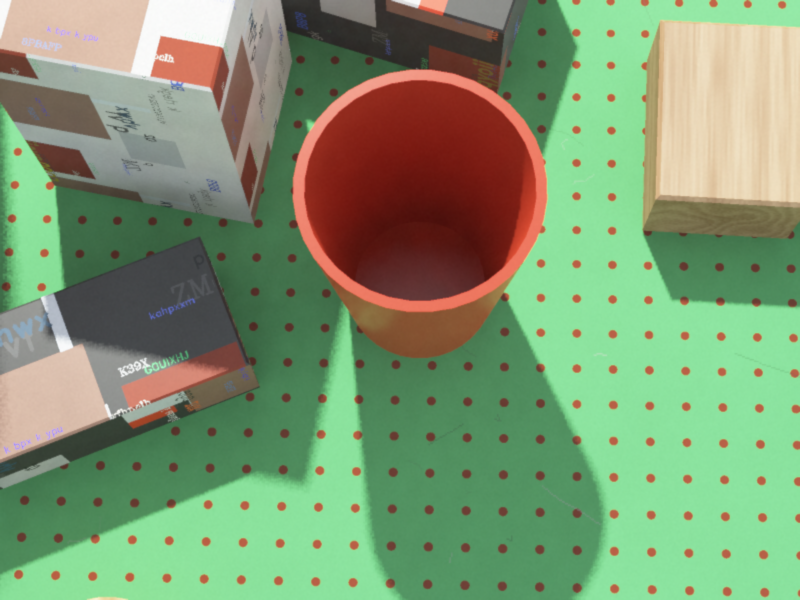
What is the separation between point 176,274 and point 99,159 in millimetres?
44

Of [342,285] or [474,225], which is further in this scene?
[474,225]

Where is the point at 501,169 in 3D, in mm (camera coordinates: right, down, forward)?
(30, -38, 499)

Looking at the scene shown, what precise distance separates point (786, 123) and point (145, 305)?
0.688ft

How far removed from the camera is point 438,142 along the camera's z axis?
510 millimetres

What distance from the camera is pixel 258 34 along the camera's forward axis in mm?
510

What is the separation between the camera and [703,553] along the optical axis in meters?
0.543

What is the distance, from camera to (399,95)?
481 mm

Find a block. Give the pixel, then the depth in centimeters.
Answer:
(722,130), 54.0 centimeters

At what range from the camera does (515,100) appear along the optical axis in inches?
22.91

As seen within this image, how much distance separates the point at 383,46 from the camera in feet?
1.882

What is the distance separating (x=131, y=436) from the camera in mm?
551

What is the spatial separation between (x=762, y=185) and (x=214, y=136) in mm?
173

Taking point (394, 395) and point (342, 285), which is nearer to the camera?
point (342, 285)

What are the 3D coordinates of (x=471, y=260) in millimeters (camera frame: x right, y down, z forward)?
(24, -13, 564)

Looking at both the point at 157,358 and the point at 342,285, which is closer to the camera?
the point at 342,285

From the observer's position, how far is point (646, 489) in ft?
1.798

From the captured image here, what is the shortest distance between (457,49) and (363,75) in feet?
0.141
